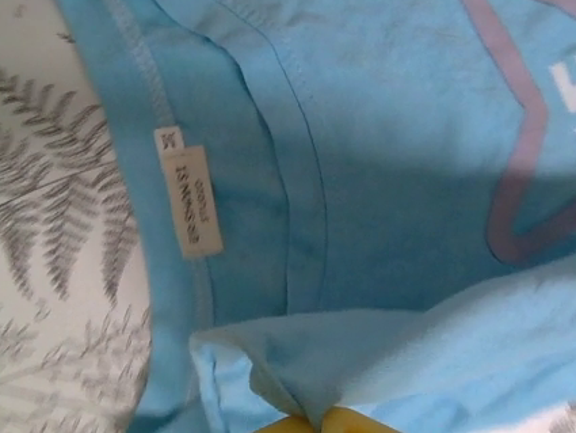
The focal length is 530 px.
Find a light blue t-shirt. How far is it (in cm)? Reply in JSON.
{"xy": [462, 124], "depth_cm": 22.5}
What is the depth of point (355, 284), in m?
0.218
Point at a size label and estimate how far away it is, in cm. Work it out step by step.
Pixel: (186, 168)
Edge pixels: (181, 148), (202, 256)
Apparent size = √((202 - 181)² + (256 - 148)²) = 110 px
Actual size ≈ 4.3 cm
Distance = focal length × actual size / apparent size = 530 × 4.3 / 110 = 20.7 cm
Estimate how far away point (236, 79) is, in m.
0.207
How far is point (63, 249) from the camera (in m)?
0.198
